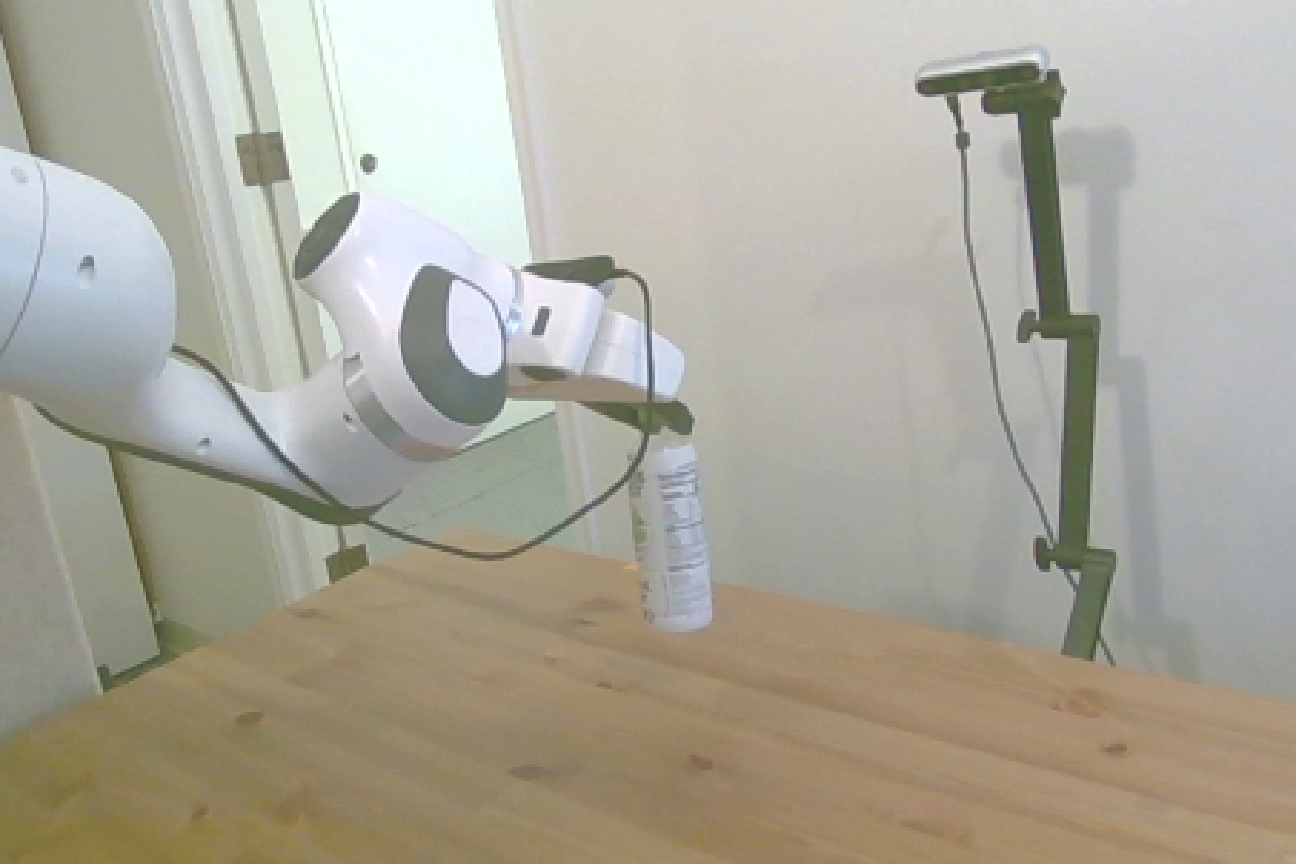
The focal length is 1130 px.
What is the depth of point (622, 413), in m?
0.921
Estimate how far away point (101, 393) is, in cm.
55.7
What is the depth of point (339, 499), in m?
0.722
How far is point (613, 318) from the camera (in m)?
0.778
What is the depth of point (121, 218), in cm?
52.9
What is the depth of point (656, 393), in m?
0.791
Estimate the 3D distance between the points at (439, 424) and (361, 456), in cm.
5.8
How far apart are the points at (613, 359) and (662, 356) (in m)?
0.040
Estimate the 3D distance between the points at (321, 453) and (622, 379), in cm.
20.5
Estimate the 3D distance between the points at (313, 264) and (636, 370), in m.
0.225
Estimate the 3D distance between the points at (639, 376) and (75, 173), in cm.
37.8
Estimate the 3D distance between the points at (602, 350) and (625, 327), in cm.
2.3
